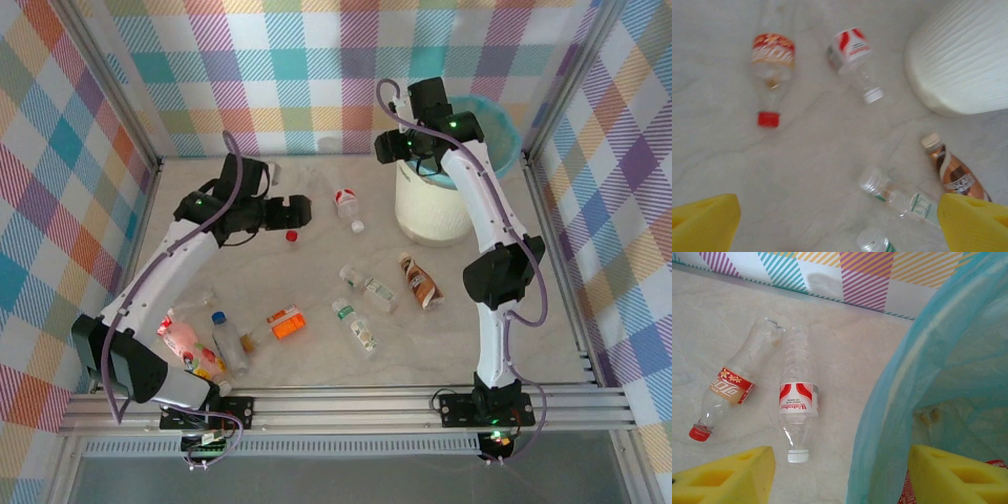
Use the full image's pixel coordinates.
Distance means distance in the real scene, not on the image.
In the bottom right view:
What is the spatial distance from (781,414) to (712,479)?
0.830 ft

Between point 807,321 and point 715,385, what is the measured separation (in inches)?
8.29

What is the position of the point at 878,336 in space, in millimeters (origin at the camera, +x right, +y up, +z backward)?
(80, 83, -402)

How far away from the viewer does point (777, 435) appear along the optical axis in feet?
1.206

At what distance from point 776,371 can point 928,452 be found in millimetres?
361

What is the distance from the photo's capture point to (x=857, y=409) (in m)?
0.366

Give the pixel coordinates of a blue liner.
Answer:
[892, 410]

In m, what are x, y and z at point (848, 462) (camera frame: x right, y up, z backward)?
(0.018, -0.140, -0.342)

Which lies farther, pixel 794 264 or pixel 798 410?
pixel 794 264

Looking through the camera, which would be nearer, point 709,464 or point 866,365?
point 709,464

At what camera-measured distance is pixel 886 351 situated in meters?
0.391

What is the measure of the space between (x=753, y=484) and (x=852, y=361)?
333mm

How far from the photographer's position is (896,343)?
39.4cm

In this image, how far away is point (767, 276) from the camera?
45.5 centimetres

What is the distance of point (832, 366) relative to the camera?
394mm

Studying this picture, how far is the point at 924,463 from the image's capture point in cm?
7.7

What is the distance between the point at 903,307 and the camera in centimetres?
40.0

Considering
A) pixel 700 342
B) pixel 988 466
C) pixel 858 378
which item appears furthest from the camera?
pixel 700 342
